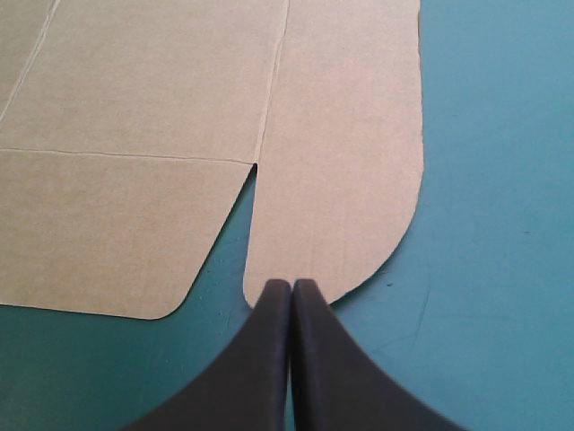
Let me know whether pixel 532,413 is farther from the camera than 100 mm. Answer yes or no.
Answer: yes
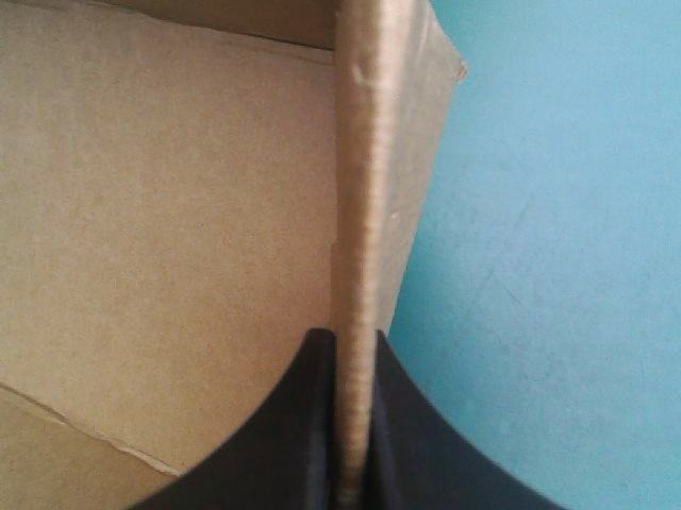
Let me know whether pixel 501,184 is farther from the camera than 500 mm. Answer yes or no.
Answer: no
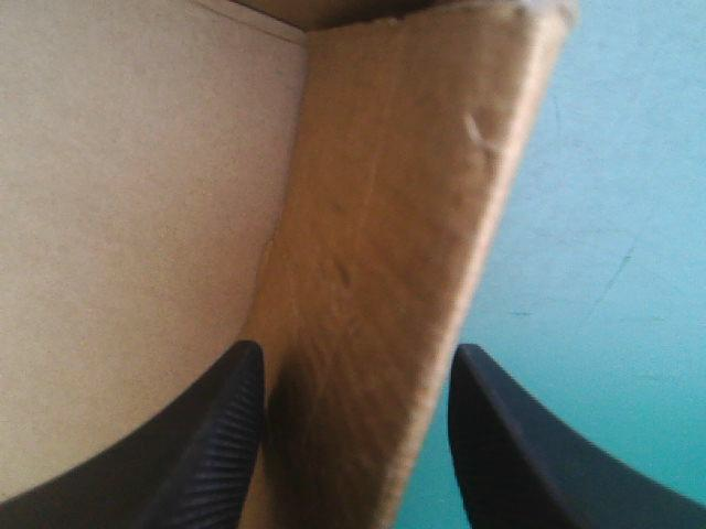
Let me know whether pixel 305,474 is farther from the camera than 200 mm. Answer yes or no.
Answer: no
